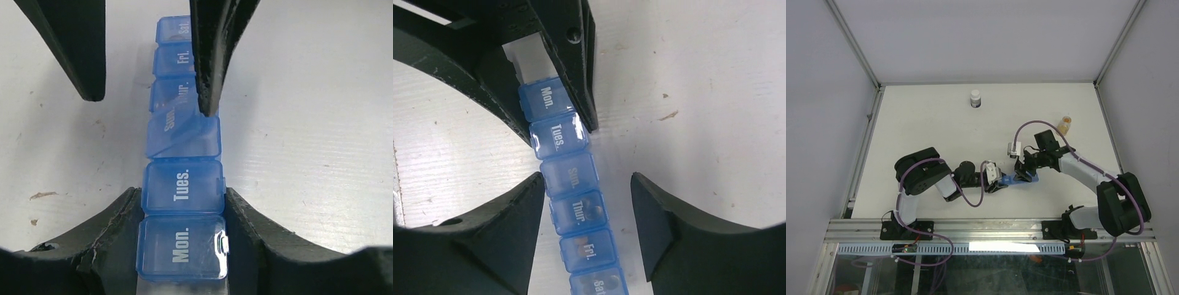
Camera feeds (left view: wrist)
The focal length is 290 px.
- farther one between the point at (261, 158) and the pill-organiser strip at (183, 183): point at (261, 158)
- range the pill-organiser strip at (183, 183) to the point at (242, 28) (centimetres): 7
- estimated depth of the point at (162, 13) (centimetres): 24
- spatial distance the point at (261, 158) to the point at (226, 167) (centimetres): 2
- measured depth of the point at (242, 28) (centimetres): 12
